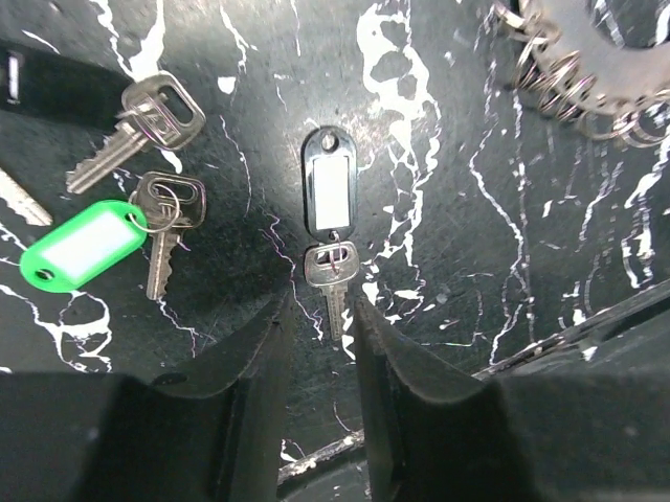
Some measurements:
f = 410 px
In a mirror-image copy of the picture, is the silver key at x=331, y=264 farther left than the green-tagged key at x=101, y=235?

Yes.

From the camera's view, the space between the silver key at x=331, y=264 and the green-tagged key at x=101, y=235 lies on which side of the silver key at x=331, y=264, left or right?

Left.

